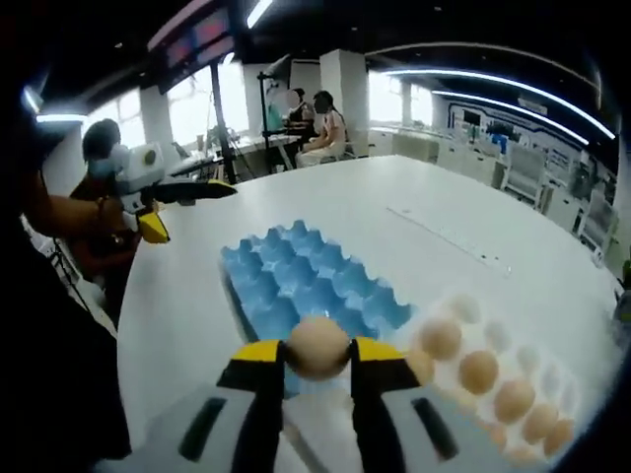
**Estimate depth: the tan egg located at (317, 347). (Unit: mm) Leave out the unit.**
94

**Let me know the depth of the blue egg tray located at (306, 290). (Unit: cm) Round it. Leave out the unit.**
22

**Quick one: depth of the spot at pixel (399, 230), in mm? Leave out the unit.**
364

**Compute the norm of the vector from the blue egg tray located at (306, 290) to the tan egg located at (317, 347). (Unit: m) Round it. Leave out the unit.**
0.13

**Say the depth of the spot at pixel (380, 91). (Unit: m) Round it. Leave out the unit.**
4.22

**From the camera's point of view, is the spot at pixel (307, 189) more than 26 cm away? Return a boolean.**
True

